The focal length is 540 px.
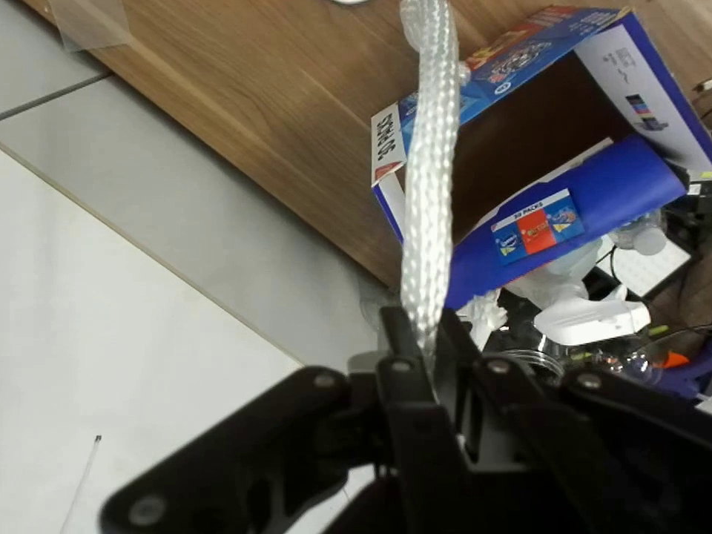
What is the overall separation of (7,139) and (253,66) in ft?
0.99

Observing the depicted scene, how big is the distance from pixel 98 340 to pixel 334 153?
410 millimetres

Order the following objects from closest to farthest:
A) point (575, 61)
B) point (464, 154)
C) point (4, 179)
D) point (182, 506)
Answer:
point (182, 506) < point (4, 179) < point (575, 61) < point (464, 154)

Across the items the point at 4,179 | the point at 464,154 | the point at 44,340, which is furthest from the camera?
the point at 464,154

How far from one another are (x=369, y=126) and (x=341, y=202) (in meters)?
0.11

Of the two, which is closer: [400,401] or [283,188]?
[400,401]

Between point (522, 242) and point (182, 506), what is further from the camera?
point (522, 242)

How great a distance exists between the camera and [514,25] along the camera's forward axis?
634 millimetres

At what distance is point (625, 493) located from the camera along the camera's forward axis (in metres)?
0.08

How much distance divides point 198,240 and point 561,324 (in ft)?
1.30

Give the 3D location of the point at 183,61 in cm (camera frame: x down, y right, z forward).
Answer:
(-26.3, -22.1, 68.5)

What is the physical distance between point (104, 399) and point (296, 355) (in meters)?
0.24

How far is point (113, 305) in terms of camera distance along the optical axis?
46.5 centimetres

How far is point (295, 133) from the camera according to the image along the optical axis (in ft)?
2.37

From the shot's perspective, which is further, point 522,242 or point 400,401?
point 522,242

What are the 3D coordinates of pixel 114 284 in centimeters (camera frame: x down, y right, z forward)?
(1.6, -22.0, 48.2)

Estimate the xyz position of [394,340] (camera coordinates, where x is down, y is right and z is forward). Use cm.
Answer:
(2.0, 1.0, 14.6)

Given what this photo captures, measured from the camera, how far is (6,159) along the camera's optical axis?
49.0cm

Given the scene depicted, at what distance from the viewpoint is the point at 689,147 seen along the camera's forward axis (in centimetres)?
46.7

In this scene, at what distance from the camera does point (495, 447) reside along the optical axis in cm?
11.9

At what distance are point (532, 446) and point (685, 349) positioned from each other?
32.36 inches

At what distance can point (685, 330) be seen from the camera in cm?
78.1

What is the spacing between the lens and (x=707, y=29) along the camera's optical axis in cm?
62.2
